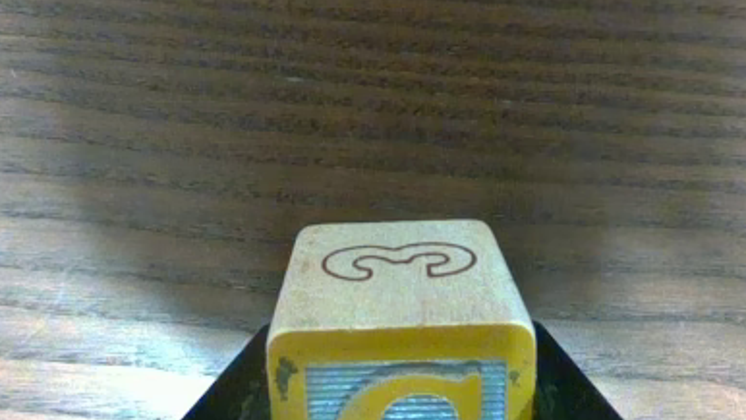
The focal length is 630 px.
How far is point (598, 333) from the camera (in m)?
0.103
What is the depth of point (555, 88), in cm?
9.2
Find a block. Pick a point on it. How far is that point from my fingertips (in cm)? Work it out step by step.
Where the fingertips would meet: at (382, 363), depth: about 9.5 cm
Block: at (399, 331), depth: about 6.9 cm
Forward = object depth - fingertip depth = 6.9 - 9.5 = -2.6 cm
Right of the fingertips: about 0.2 cm
Down from the fingertips: about -1.3 cm
Total distance = sqrt(forward^2 + right^2 + down^2) = sqrt((-2.6)^2 + 0.2^2 + (-1.3)^2) = 2.9 cm
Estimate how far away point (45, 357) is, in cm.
10.2
